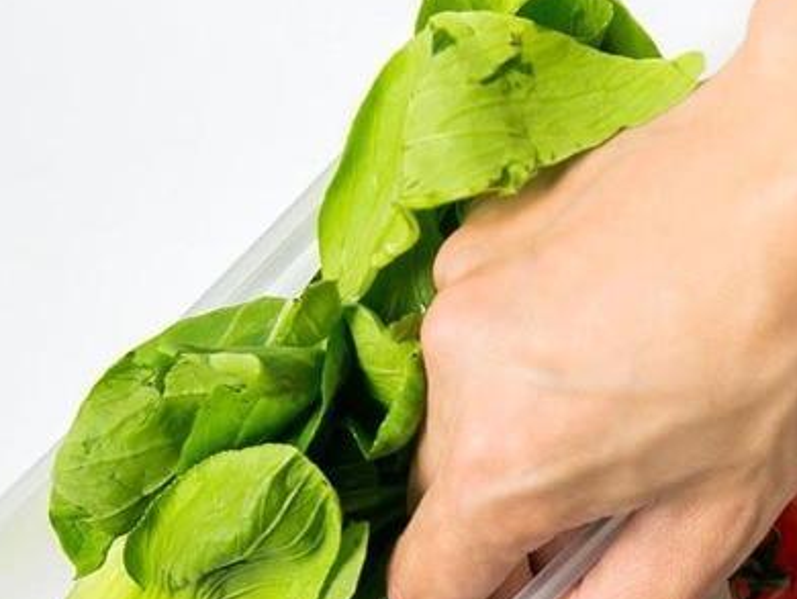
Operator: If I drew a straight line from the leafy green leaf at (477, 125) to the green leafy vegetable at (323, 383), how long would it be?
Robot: 5.4 centimetres
